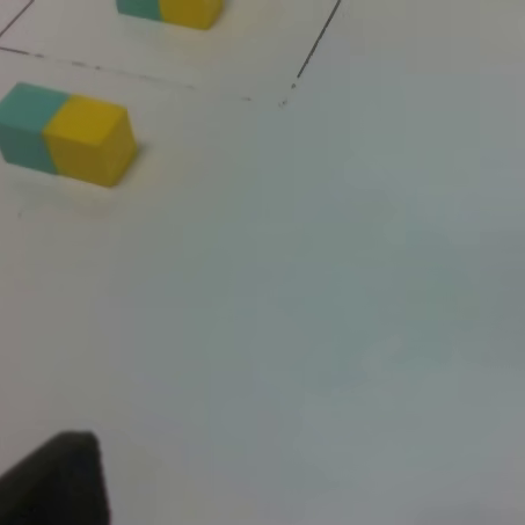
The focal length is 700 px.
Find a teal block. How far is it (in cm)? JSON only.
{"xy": [19, 121], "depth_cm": 39.6}
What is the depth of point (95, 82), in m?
0.47
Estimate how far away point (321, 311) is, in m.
0.36
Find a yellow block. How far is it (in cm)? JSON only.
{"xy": [90, 141], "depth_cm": 38.9}
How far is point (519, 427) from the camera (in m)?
0.33
